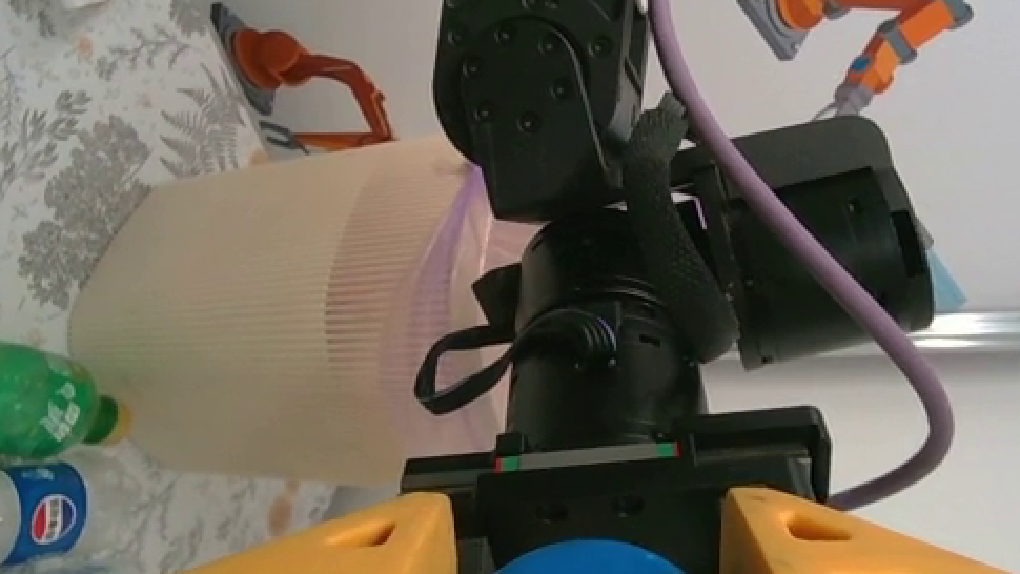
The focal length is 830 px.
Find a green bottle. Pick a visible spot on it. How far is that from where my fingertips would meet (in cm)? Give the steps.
Where the fingertips would meet: pixel (587, 533), depth ≈ 9.4 cm
Green bottle: pixel (13, 400), depth ≈ 44.8 cm
Forward = object depth − fingertip depth = 44.8 − 9.4 = 35.4 cm
Right of the fingertips ≈ -31.1 cm
Down from the fingertips ≈ 5.8 cm
Distance = √(forward² + right² + down²) = √(35.4² + (-31.1)² + 5.8²) = 47.5 cm
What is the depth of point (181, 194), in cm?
62.6
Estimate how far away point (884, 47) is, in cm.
74.6
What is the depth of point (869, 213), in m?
0.239
